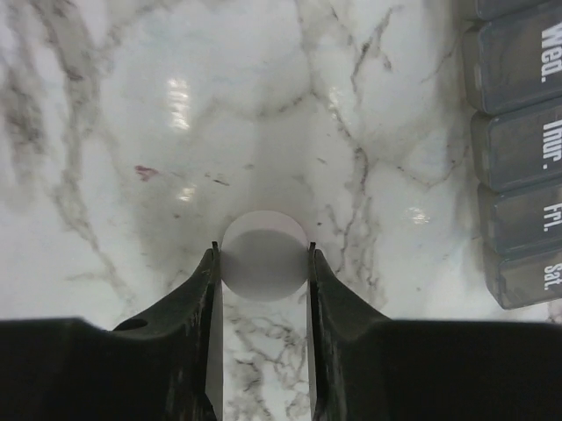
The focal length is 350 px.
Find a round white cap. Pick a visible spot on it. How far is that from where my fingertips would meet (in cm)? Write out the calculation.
Where the fingertips would meet: at (269, 258), depth ≈ 14.9 cm
Round white cap: at (263, 263), depth ≈ 13.9 cm
Ahead = object depth - fingertip depth = 13.9 - 14.9 = -1.0 cm
Right of the fingertips ≈ -0.2 cm
Down from the fingertips ≈ 0.1 cm
Straight-line distance = sqrt(ahead^2 + right^2 + down^2) = sqrt((-1.0)^2 + (-0.2)^2 + 0.1^2) = 1.0 cm
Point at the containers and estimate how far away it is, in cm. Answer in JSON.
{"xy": [518, 149], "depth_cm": 11.4}
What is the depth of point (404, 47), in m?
0.121
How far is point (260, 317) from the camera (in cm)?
17.7
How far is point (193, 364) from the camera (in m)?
0.088
